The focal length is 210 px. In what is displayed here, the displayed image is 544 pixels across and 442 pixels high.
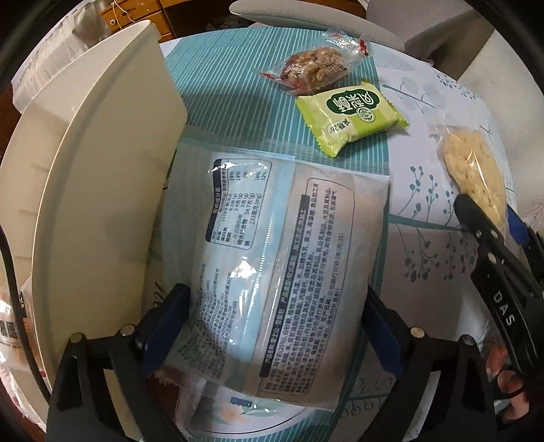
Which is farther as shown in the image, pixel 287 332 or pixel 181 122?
pixel 181 122

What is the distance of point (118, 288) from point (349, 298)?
109mm

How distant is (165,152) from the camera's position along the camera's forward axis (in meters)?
0.105

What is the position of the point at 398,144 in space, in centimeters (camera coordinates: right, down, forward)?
(8.3, -5.6, 10.9)

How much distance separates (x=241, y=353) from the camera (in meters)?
0.077

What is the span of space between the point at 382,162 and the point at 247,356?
12.5 cm

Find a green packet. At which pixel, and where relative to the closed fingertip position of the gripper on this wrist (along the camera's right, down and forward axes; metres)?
(350, 116), offset (0.045, -0.099, -0.032)

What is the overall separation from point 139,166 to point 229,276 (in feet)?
0.227

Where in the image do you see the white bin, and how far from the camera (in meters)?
[102,170], 0.060 meters

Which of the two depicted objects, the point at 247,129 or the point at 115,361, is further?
the point at 247,129

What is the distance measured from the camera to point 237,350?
7.8 centimetres

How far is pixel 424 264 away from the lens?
0.320ft

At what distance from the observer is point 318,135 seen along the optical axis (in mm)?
105

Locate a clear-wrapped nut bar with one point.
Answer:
(316, 68)

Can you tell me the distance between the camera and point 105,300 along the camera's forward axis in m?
0.070

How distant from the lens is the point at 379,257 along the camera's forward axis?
0.328 feet

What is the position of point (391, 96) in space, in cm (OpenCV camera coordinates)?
(9.2, -10.3, 11.6)

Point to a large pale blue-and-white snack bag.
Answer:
(272, 238)

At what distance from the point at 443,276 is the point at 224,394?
0.487 feet

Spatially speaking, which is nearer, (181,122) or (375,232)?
(375,232)

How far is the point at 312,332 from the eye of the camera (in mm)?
79
